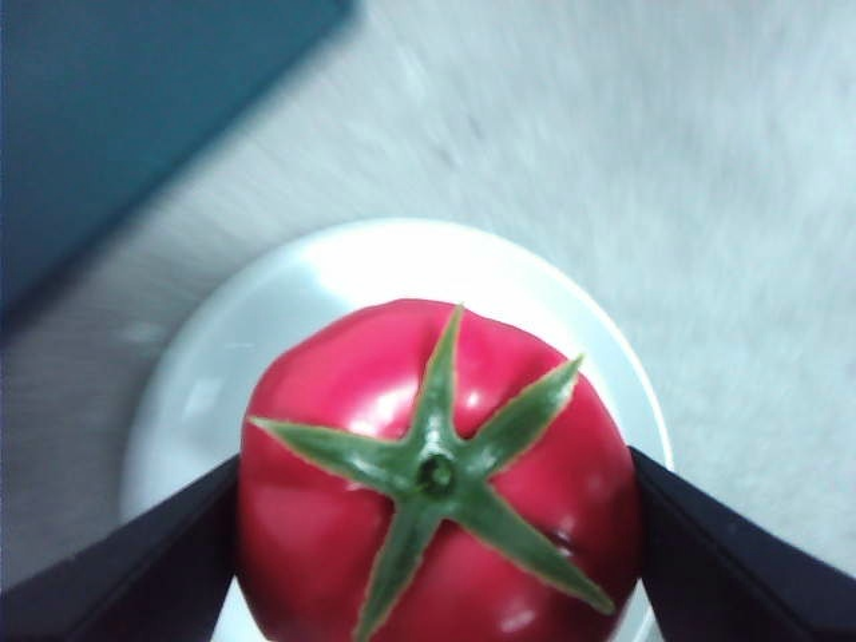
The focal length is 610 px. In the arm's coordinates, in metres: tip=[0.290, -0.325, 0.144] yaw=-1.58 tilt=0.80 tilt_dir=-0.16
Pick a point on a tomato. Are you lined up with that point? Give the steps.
Tomato: pixel (435, 483)
Where the gripper would land if lowered vertically: (442, 467)
Gap right in the picture ≈ -0.004 m
Gap up in the picture ≈ -0.006 m
Picture right, in the arm's axes = (cos(yaw), sin(yaw)) = (cos(-1.58), sin(-1.58)) = (-0.009, -1.000)
Picture up, in the arm's axes = (-sin(yaw), cos(yaw)) = (1.000, -0.009)
Move = gap right × picture right + gap up × picture up = -0.004 × (-0.009, -1.000) + (-0.006) × (1.000, -0.009) = (-0.006, 0.004) m
Target = tip + move = (0.290, -0.325) + (-0.006, 0.004) = (0.284, -0.321) m
Distance to move = √((-0.006)² + 0.004²) = 0.007 m
Lined up (within 0.02 m)? 0.007 < 0.02, so yes
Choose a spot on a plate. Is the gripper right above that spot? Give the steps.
Plate: pixel (216, 348)
Where the gripper would land if lowered vertically: (442, 467)
Gap right in the picture ≈ -0.069 m
Gap up in the picture ≈ 0.059 m
Picture right, in the arm's axes = (cos(yaw), sin(yaw)) = (cos(-1.58), sin(-1.58)) = (-0.009, -1.000)
Picture up, in the arm's axes = (-sin(yaw), cos(yaw)) = (1.000, -0.009)
Move = gap right × picture right + gap up × picture up = -0.069 × (-0.009, -1.000) + 0.059 × (1.000, -0.009) = (0.060, 0.068) m
Target = tip + move = (0.290, -0.325) + (0.060, 0.068) = (0.350, -0.257) m
Distance to move = √(0.060² + 0.068²) = 0.091 m
Lined up (within 0.02 m)? 0.091 ≥ 0.02, so no
